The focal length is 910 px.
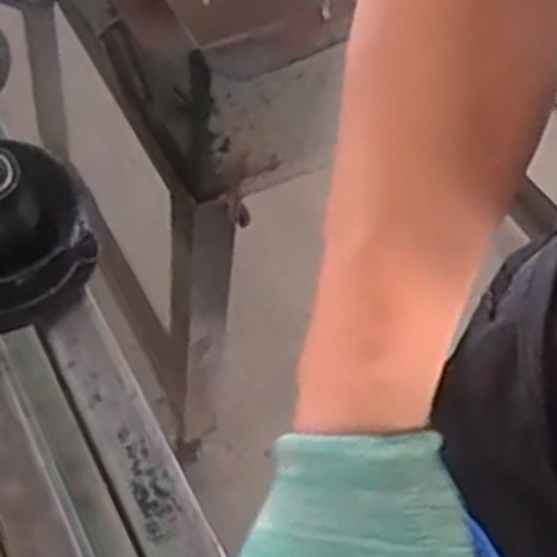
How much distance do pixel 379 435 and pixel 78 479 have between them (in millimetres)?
1140

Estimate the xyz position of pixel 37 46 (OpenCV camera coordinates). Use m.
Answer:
(-0.296, -0.283, 1.072)

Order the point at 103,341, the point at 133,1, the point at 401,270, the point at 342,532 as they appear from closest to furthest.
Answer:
the point at 342,532
the point at 401,270
the point at 103,341
the point at 133,1

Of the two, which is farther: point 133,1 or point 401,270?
point 133,1

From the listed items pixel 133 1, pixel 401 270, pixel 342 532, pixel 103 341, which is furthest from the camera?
pixel 133 1

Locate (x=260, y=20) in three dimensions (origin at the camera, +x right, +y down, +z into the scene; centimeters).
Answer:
(-1.4, -21.6, 74.2)

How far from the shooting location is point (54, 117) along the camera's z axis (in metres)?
1.21

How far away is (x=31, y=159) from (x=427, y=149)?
0.983ft

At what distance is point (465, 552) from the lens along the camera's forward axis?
33.2cm

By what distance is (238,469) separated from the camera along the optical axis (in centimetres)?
143.4

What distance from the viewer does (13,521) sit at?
1.597 ft

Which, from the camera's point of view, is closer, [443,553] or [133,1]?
[443,553]

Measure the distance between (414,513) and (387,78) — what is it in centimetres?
15.9

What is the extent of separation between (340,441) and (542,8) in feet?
0.61

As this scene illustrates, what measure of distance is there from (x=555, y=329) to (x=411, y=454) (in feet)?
0.64

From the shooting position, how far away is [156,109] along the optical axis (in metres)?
0.94

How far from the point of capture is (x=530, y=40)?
36.1 cm

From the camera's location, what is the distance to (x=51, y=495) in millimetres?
506

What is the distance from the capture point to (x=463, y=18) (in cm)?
35.2

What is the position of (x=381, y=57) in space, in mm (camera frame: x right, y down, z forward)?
(41, -88, 359)

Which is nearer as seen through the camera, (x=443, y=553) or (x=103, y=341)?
(x=443, y=553)

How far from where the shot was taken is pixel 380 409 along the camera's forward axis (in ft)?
1.14

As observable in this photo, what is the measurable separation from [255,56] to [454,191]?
0.41 m
